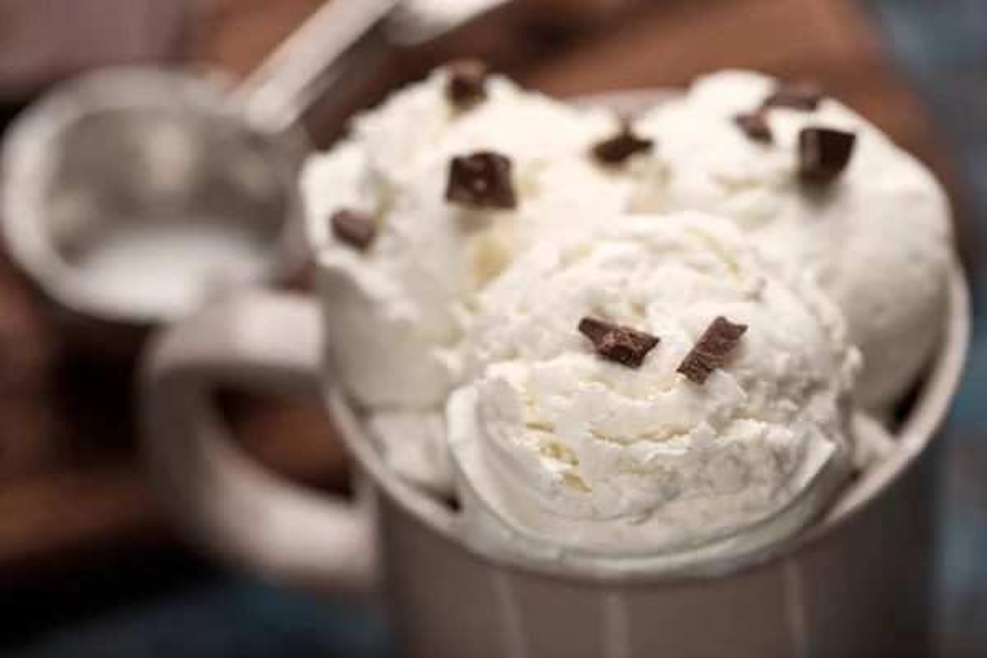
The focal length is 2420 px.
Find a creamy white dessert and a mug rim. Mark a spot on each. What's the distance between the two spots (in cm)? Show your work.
Creamy white dessert: pixel (440, 236), depth ≈ 31.4 cm
Mug rim: pixel (734, 565), depth ≈ 29.5 cm
Gap across the image ≈ 5.5 cm
Depth gap = 31.4 − 29.5 = 1.9 cm
Total distance = √(gap across the image² + depth gap²) = √(5.5² + 1.9²) = 5.8 cm
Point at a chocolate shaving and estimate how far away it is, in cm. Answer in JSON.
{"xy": [617, 341], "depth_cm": 28.6}
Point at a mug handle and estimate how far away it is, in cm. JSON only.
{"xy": [222, 469], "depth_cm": 38.9}
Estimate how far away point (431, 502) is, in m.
0.310
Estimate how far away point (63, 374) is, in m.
0.488
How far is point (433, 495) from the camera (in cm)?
31.6
